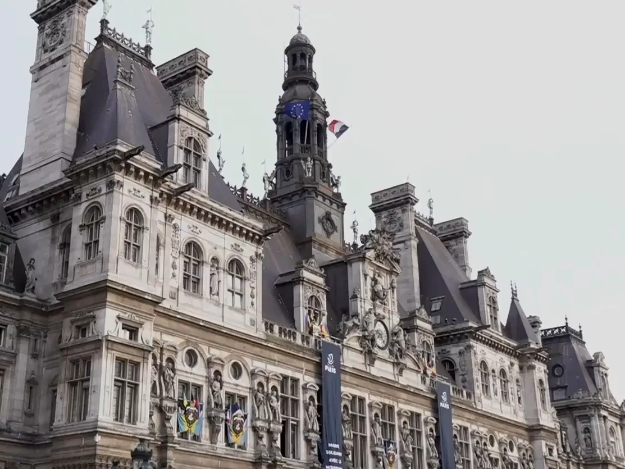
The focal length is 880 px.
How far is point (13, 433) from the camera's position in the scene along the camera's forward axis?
33.6 metres

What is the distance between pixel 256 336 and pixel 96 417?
1115 centimetres

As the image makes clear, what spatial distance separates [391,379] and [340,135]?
784 inches

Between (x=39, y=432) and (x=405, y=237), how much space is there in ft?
120

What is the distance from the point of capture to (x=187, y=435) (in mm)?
36726

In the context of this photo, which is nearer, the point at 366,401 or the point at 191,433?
the point at 191,433

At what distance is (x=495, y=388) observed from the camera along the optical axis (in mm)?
63085

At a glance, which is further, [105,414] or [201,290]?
[201,290]

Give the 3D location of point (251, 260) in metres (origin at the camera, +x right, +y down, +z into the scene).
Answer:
(-3.01, 1.28, 43.53)

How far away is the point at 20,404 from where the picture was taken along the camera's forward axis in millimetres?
34323

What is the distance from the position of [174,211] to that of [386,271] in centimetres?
1850

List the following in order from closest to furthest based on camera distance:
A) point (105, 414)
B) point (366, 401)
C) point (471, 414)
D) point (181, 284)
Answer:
point (105, 414), point (181, 284), point (366, 401), point (471, 414)

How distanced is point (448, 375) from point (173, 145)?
29816 mm

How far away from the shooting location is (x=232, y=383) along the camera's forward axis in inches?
1573

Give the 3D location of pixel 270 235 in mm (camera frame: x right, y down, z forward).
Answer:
(-2274, 59, 48054)

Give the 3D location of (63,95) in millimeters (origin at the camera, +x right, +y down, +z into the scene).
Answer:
(-11552, -6477, 40285)

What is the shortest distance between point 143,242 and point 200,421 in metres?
8.05

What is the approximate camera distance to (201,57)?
48.3 meters

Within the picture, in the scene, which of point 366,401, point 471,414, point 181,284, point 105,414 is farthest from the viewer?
point 471,414

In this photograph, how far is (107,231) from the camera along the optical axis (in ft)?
115

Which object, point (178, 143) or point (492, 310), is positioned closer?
point (178, 143)

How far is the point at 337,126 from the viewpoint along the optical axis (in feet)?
208

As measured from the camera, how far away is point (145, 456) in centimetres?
2356
